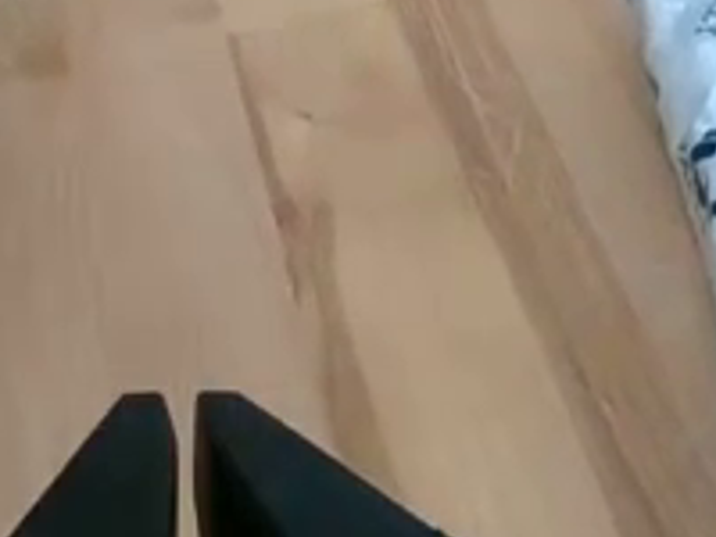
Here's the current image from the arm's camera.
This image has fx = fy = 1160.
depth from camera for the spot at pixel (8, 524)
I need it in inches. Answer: The depth is 9.2 in.
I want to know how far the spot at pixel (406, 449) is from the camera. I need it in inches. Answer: Depth: 9.7 in.
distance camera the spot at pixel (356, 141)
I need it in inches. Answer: Around 12.1 in.
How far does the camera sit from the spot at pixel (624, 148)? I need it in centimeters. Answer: Around 30.2 cm.
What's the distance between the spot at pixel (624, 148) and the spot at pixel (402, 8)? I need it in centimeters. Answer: Somewhere around 7.8 cm.
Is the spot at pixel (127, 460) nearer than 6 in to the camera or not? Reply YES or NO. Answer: YES
